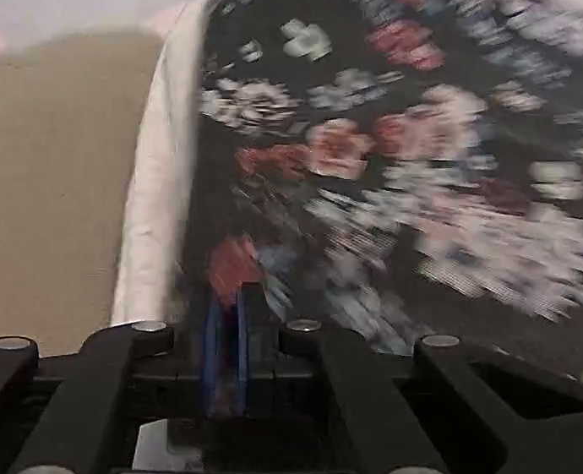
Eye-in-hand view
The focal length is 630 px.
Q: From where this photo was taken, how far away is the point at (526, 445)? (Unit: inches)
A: About 2.7 in.
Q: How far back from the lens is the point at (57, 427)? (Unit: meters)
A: Somewhere near 0.072 m.
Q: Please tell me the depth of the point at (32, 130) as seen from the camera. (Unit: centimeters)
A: 28.4 cm.
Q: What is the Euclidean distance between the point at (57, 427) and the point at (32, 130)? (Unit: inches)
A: Around 9.6 in.
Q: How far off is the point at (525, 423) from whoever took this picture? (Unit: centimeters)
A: Depth: 7.3 cm.
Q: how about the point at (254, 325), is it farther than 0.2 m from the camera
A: No
